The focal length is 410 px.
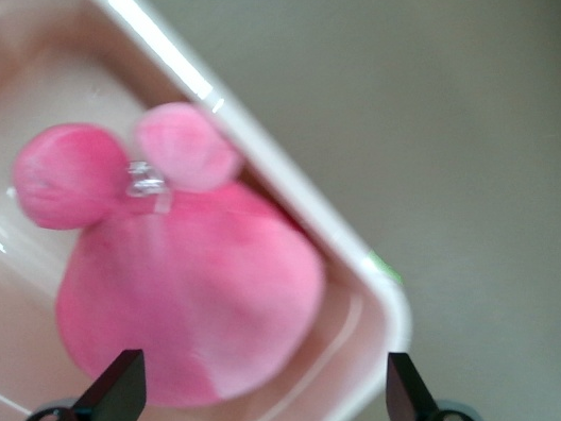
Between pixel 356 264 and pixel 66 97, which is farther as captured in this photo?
pixel 66 97

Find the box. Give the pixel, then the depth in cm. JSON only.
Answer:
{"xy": [306, 206], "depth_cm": 26.2}

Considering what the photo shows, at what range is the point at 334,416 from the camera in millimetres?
276

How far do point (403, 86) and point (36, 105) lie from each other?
0.30 meters

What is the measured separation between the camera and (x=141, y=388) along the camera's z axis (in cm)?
14.8

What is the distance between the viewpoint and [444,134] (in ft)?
1.30

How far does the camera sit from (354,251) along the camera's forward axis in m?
0.27

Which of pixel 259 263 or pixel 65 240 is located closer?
pixel 259 263

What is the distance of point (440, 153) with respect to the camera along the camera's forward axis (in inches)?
15.80

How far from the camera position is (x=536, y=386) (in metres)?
0.52

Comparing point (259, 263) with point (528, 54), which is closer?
point (259, 263)

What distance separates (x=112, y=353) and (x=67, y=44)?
0.22m

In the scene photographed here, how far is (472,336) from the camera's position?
47.2cm

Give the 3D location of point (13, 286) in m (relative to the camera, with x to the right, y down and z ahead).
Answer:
(-0.211, 0.060, 0.331)

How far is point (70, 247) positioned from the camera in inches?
13.16

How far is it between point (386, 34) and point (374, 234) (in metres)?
0.18

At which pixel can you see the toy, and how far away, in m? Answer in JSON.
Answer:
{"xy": [188, 287], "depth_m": 0.253}

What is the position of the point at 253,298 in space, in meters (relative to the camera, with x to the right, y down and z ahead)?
(-0.017, 0.056, 0.261)

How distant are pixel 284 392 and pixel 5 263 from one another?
0.791 ft
